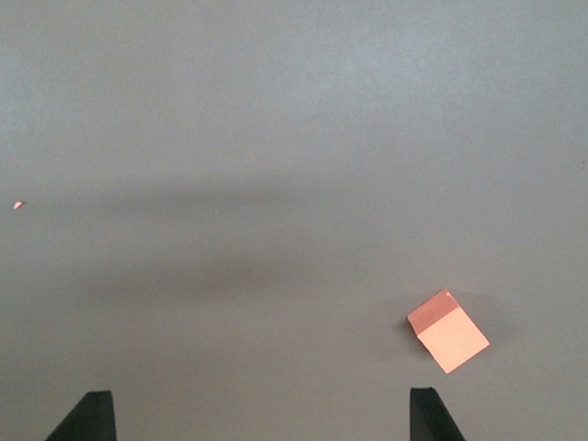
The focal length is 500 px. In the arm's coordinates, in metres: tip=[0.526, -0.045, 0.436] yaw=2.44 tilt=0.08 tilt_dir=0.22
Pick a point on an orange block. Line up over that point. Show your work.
Orange block: pixel (444, 328)
Going straight down, the gripper lands at: (301, 198)
Error right in the image ≈ 0.161 m
Error up in the image ≈ -0.141 m
Image right, in the arm's axes = (cos(yaw), sin(yaw)) = (cos(2.44), sin(2.44)) = (-0.764, 0.645)
Image up, in the arm's axes = (-sin(yaw), cos(yaw)) = (-0.645, -0.764)
Move = error right × image right + error up × image up = 0.161 × (-0.764, 0.645) + (-0.141) × (-0.645, -0.764) = (-0.032, 0.212) m
Target = tip + move = (0.526, -0.045) + (-0.032, 0.212) = (0.494, 0.167) m
Distance to move = √((-0.032)² + 0.212²) = 0.214 m
Already lined up (within 0.02 m)? 0.214 ≥ 0.02, so no
